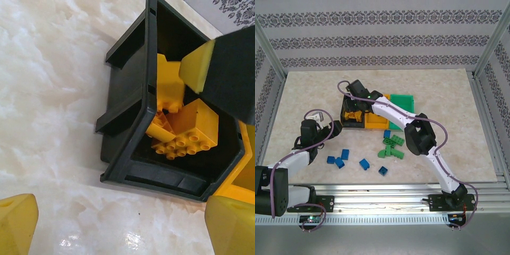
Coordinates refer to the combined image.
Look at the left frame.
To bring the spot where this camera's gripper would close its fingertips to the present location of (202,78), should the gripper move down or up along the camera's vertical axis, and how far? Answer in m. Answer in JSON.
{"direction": "up", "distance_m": 0.067}

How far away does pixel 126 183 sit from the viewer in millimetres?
164

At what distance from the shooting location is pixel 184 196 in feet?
0.64

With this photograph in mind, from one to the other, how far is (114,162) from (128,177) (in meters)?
0.02

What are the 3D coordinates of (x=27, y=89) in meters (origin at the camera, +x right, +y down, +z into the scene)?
(-0.086, -0.032, 0.175)

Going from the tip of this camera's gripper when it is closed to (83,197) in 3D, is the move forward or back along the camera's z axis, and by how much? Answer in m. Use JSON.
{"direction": "forward", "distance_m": 0.077}

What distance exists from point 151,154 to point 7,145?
142 mm

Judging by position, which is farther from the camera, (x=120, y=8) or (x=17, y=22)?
(x=120, y=8)

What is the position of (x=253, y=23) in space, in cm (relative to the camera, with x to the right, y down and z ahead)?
(30.8, -25.4, 52.0)

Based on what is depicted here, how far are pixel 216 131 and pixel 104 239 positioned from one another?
142 millimetres

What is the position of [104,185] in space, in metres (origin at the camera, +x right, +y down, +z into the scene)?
(-0.021, 0.052, 0.186)

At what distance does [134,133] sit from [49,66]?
0.11m

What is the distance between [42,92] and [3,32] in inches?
2.51

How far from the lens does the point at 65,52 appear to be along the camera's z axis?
21.5 centimetres

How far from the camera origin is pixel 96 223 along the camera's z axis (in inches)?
6.69

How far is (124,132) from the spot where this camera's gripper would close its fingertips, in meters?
0.08

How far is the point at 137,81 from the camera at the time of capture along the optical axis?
0.566 feet

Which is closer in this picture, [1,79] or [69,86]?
[1,79]

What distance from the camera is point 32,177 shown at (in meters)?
0.15

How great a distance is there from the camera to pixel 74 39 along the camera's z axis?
0.751 feet

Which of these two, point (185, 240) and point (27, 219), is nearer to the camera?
point (27, 219)

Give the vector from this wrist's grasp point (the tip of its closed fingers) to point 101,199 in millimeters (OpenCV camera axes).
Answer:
(-20, 28, 86)

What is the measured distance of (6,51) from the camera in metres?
0.18

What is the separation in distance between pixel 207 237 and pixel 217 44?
0.21 meters

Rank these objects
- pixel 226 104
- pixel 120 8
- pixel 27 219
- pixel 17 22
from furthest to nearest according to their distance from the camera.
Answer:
pixel 120 8
pixel 17 22
pixel 226 104
pixel 27 219

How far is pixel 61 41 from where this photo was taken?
21.7 cm

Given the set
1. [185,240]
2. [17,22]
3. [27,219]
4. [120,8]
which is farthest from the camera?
[120,8]
